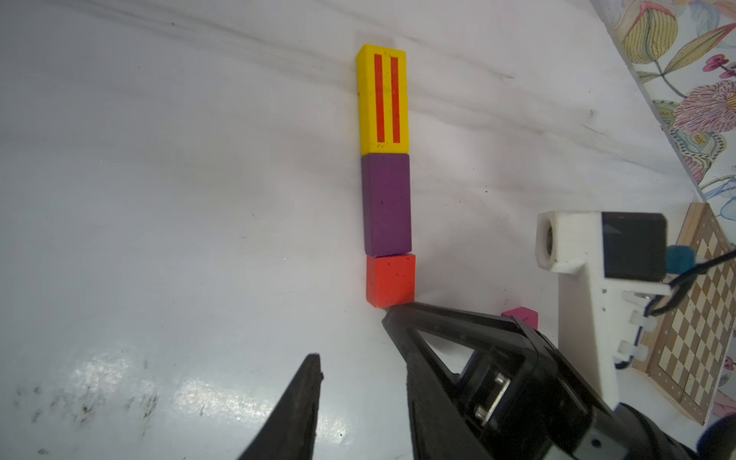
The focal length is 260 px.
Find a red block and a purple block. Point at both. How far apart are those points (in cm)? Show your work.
Red block: at (389, 286), depth ~ 16.3 cm
Purple block: at (386, 203), depth ~ 15.9 cm
Difference across the image ~ 4.9 cm
Depth difference = 16.3 - 15.9 = 0.4 cm
Total distance = sqrt(difference across the image**2 + depth difference**2) = sqrt(4.9**2 + 0.4**2) = 4.9 cm
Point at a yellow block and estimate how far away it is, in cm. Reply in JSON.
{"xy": [381, 63], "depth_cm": 15.2}
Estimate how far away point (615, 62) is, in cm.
26.8
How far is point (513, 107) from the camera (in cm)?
21.5
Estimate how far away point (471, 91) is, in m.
0.197
